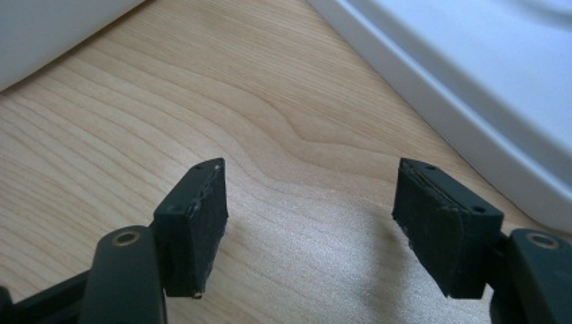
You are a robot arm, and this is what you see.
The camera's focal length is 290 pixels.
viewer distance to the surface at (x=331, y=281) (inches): 4.1
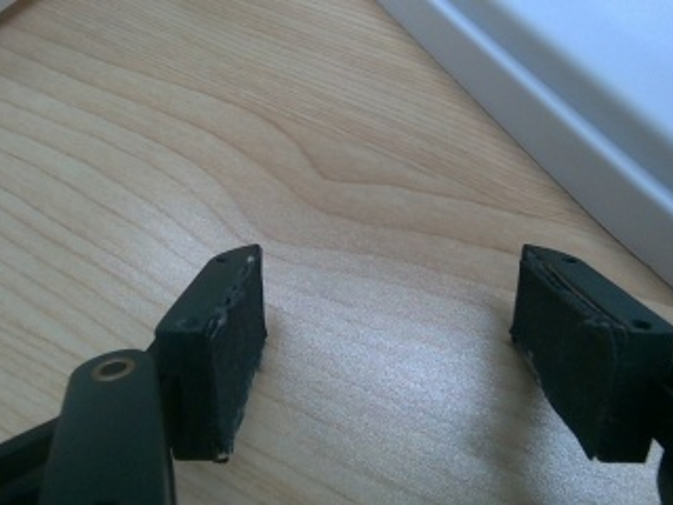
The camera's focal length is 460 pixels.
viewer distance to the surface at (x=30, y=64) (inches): 6.5
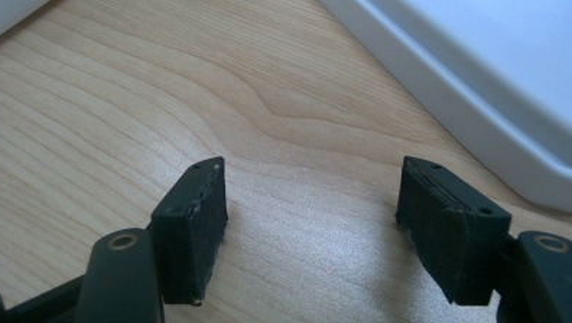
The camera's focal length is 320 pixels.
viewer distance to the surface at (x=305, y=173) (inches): 4.7
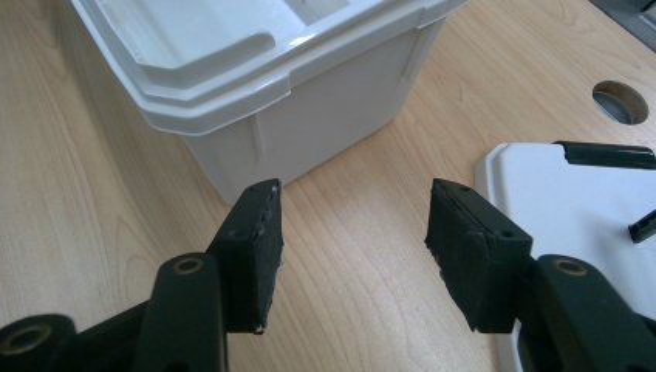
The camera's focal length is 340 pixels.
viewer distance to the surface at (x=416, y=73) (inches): 8.8
